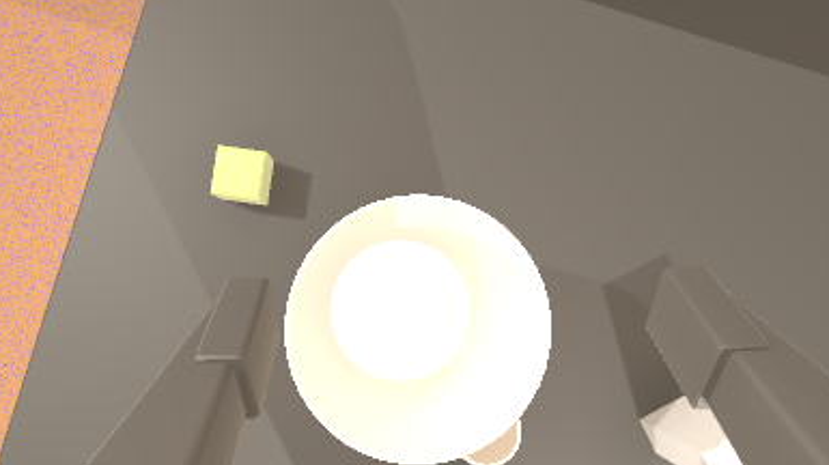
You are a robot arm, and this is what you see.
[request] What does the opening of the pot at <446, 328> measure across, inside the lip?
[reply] ~111 mm
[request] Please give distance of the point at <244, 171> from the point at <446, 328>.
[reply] ~149 mm
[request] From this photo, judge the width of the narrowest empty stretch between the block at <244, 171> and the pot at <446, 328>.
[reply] ~54 mm
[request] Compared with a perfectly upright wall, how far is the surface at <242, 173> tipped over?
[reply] ~90°
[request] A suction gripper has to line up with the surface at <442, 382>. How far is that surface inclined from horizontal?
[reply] ~80°
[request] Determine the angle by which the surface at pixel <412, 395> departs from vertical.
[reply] ~9°
